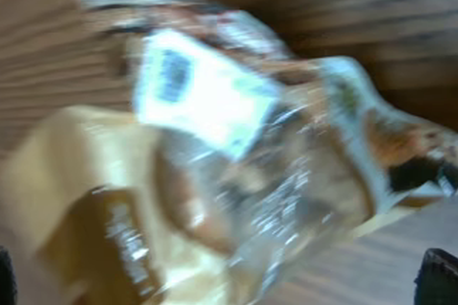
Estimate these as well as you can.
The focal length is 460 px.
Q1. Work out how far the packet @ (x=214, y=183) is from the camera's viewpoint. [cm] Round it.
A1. 19cm.

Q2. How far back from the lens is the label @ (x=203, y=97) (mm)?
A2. 171mm.

